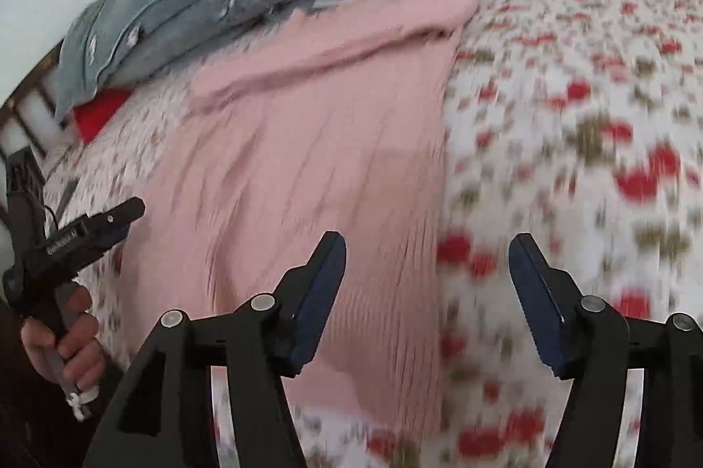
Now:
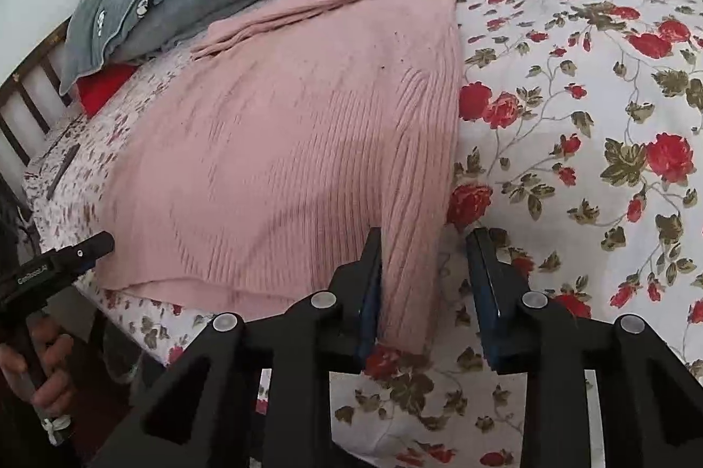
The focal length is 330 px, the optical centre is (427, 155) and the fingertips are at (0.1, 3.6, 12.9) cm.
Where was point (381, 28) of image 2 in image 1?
[373, 100]
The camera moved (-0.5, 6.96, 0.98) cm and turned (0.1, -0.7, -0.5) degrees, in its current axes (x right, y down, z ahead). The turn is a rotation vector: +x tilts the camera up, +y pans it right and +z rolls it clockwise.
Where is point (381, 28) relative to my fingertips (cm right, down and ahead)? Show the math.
Match in image 1: (373, 100)
Lens distortion: too large to triangulate
Depth by eye ≈ 21.9 cm
Right of the camera ≈ -3.2 cm
Down from the camera ≈ -8.9 cm
Offset = (right, down, depth) − fingertips = (-3.2, -8.9, 21.9) − (0.1, 3.6, 12.9) = (-3.3, -12.5, 9.0) cm
Between the fingers? no
